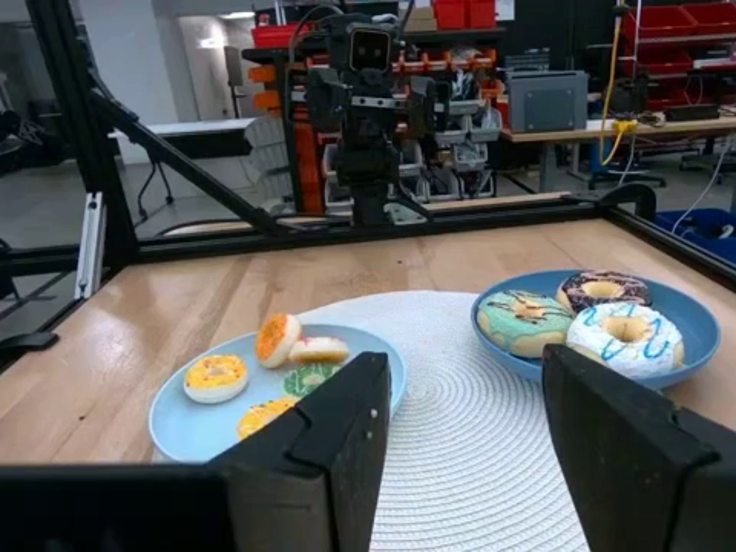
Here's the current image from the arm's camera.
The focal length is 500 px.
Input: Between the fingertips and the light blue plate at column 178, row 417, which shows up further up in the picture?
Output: The fingertips.
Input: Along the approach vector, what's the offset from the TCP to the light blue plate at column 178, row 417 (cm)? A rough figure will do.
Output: 20
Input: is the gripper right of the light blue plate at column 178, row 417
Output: Yes.
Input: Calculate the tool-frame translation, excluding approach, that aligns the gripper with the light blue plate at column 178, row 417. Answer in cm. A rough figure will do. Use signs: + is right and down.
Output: (-19, 16)
